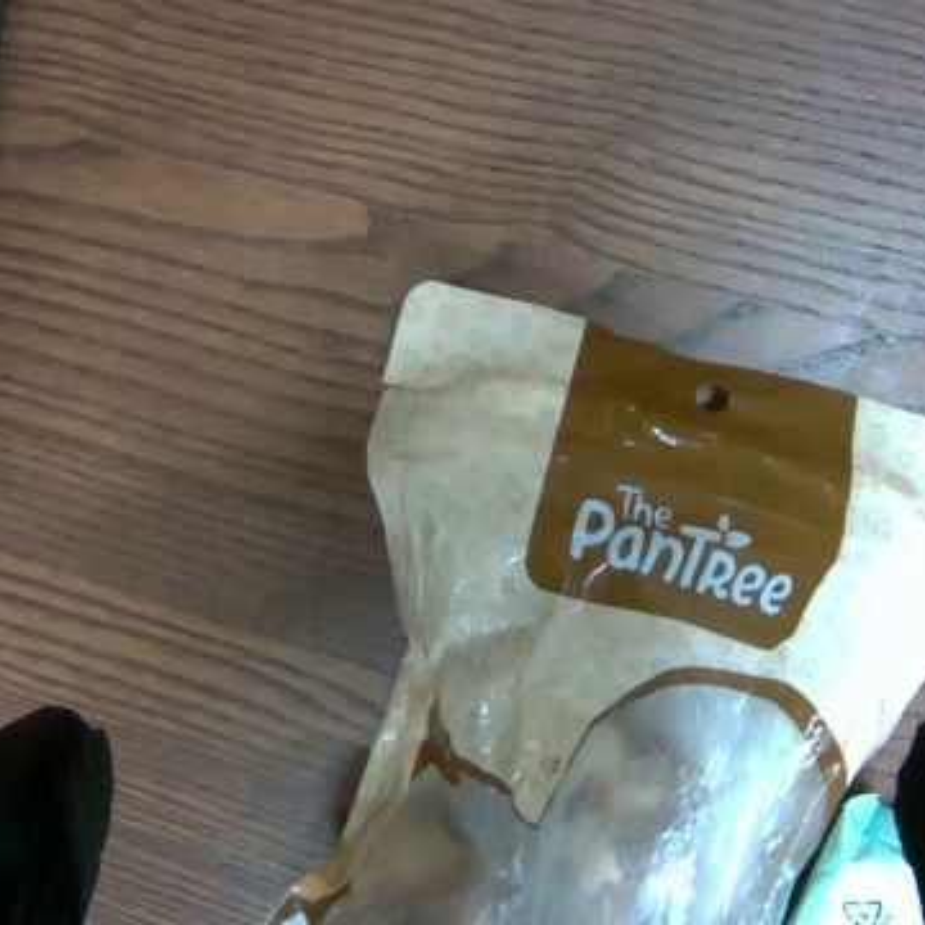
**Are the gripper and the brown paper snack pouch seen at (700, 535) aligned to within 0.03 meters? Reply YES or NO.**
NO

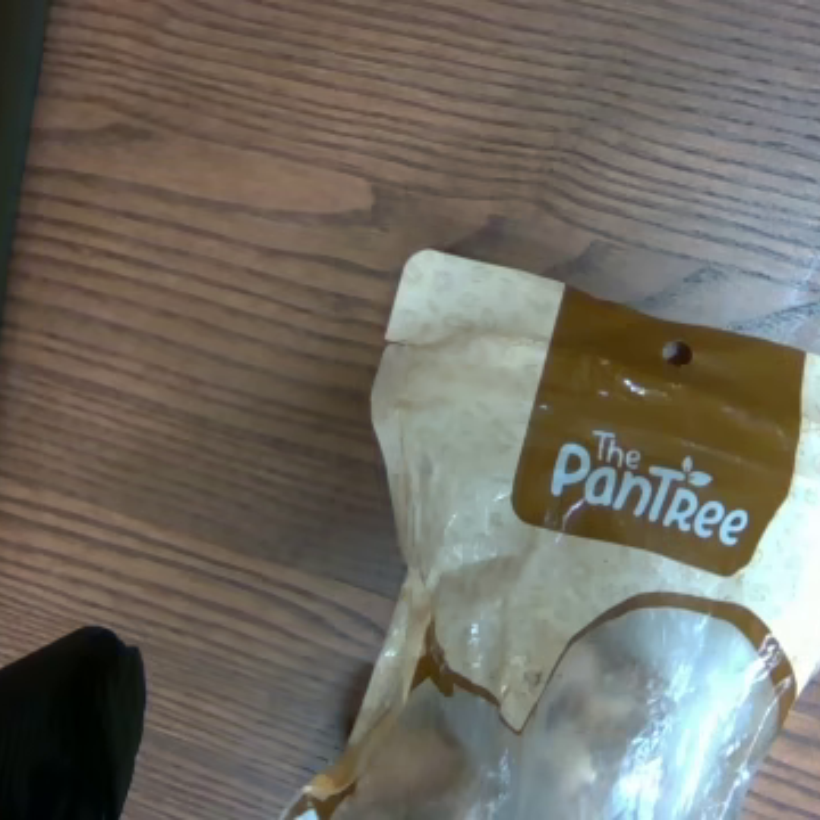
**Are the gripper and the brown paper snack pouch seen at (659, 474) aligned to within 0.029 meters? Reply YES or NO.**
NO

